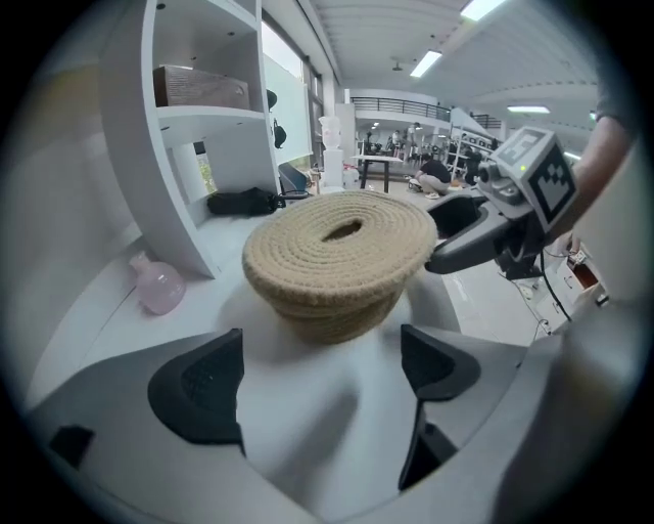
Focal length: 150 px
distance camera point <391, 123>
Give it in cm. Answer in a sentence.
The depth is 319.5 centimeters.
I want to know how far point <275, 182> is from the camera. Give it in cm. Tell me briefly.
Roughly 37.2 centimeters from the viewpoint.
Which is farther away in this picture, point <284, 393> or point <279, 197>? Answer in a sentence.
Point <279, 197>, it's more distant.
how far is it point <338, 164> to point <273, 206>
Give it in cm. Tell me briefly.
224.4 centimeters
distance camera point <273, 206>
Give it in cm. Answer in a sentence.
It's 37.3 centimeters away.
distance from camera to point <424, 277> (cm)? Answer in a sentence.
The depth is 20.5 centimeters.
